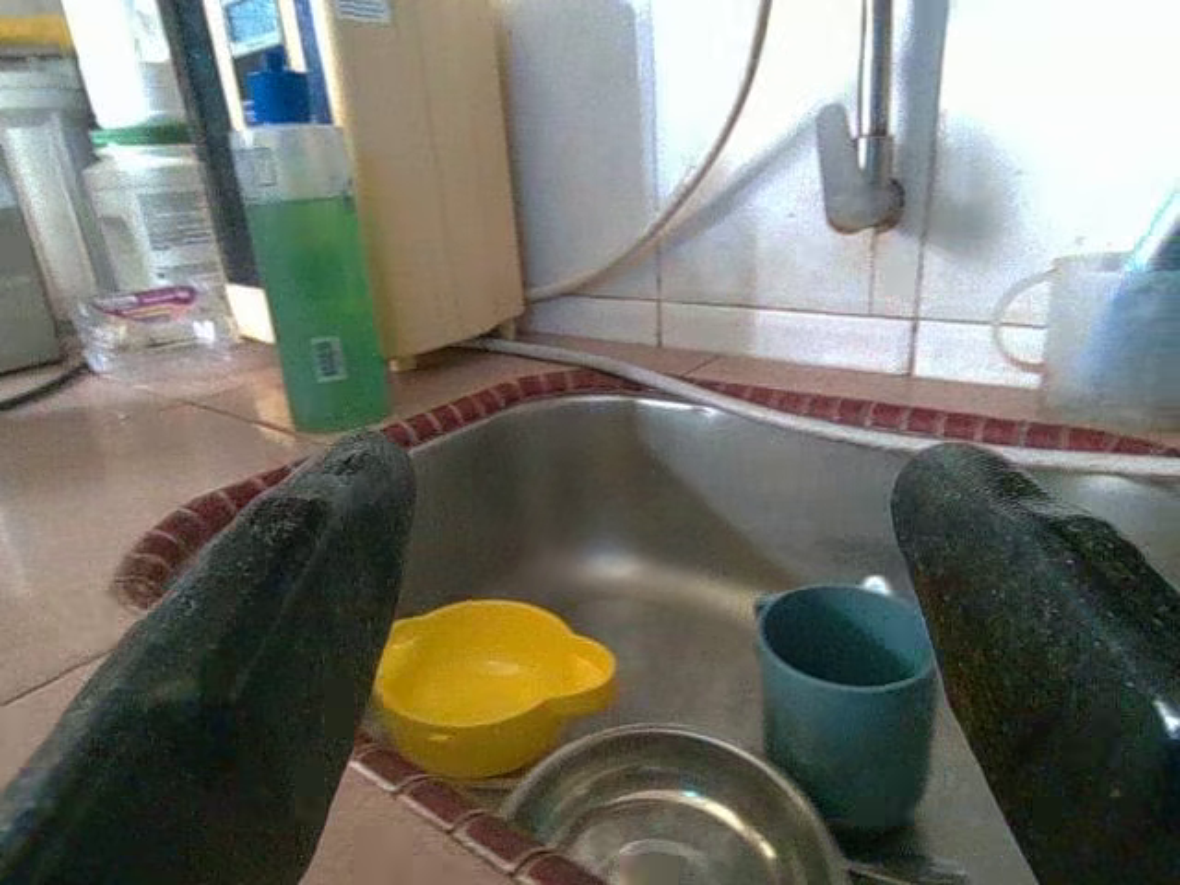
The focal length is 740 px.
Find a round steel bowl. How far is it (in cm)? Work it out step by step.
Pixel: (675, 814)
Opposite edges: (504, 804), (810, 804)
Apparent size = 810 − 504 = 306 px
Real size ≈ 13.6 cm
Distance = focal length × real size ÷ apparent size = 740 × 13.6 ÷ 306 = 32.9 cm
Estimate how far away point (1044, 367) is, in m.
0.390
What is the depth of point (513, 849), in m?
0.165
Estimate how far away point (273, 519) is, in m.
0.072
